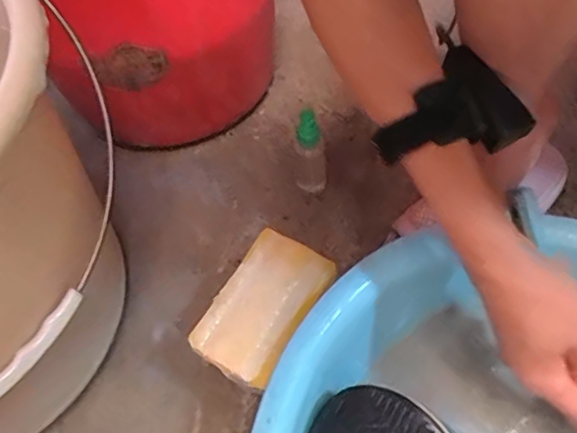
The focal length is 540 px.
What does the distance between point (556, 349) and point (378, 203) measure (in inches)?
11.27

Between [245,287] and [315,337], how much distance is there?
0.069m

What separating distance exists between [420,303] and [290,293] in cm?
10.7

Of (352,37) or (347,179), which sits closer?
(352,37)

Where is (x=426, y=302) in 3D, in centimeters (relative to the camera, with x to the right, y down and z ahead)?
(11.2, 6.7, 44.4)

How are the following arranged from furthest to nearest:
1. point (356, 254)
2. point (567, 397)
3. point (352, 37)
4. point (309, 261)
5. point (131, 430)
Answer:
point (356, 254)
point (131, 430)
point (309, 261)
point (567, 397)
point (352, 37)

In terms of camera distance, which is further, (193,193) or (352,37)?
(193,193)

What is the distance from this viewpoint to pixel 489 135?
331 mm

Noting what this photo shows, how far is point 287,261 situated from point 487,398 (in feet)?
0.577

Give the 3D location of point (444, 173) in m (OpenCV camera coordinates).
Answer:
(0.088, -0.025, 0.300)

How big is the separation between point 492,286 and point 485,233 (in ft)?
0.104

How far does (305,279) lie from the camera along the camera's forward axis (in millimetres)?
422

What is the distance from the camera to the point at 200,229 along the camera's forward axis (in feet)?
1.883

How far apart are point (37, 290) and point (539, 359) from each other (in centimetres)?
30.7

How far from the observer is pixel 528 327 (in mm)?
311

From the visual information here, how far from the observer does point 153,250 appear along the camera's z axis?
0.558 meters

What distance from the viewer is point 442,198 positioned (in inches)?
12.02

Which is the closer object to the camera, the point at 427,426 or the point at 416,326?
the point at 427,426

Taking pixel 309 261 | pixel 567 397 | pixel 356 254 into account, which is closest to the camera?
pixel 567 397

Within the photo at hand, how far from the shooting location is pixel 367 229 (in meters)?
0.564

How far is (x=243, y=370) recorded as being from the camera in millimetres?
394

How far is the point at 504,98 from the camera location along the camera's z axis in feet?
1.092

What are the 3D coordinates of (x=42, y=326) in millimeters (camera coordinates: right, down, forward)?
(-159, 69, 375)
